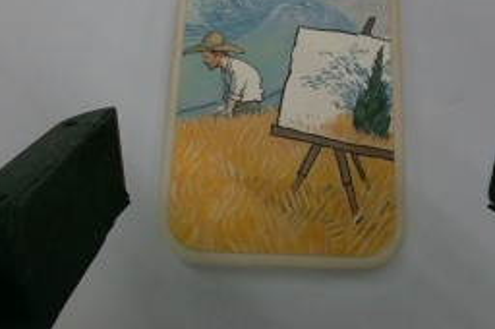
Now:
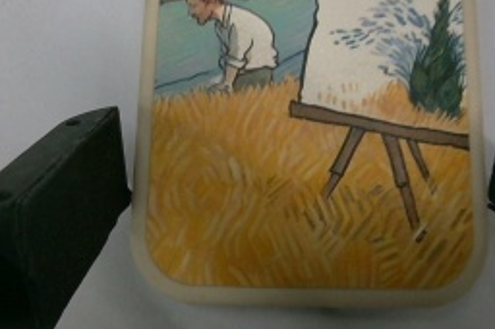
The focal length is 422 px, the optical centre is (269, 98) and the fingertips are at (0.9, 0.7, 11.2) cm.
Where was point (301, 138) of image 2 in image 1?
[278, 150]
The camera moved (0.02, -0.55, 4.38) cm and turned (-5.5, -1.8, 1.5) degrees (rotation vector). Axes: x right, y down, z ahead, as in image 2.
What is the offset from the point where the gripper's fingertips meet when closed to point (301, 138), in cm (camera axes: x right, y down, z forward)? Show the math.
In image 1: (278, 150)
Lens distortion: small
With the camera's turn undone = (278, 150) rotated by (5.5, 1.8, -1.5) degrees = (292, 109)
Disparity in y = 109 − 138 = -29 px
Pixels from centre = 109 − 98 = 11 px
Depth = (focal length × move down − pixels from centre × move ahead) ÷ disparity = (422 × (-0.55) − 11 × 4.38) ÷ (-29) = (-232.1 − 48.18) ÷ (-29) = -280.28 ÷ (-29) = 9.7 cm
Right of the camera = (x − centre x) × depth ÷ focal length = (301 − 269) × 9.7 ÷ 422 = 0.7 cm
Down from the camera = (y − centre y) × depth ÷ focal length = (138 − 98) × 9.7 ÷ 422 = 0.9 cm
From the fingertips = (right, down, depth) − fingertips = (0.7, 0.9, 9.7) − (0.9, 0.7, 11.2) = (-0.2, 0.2, -1.5) cm
Between the fingers? yes
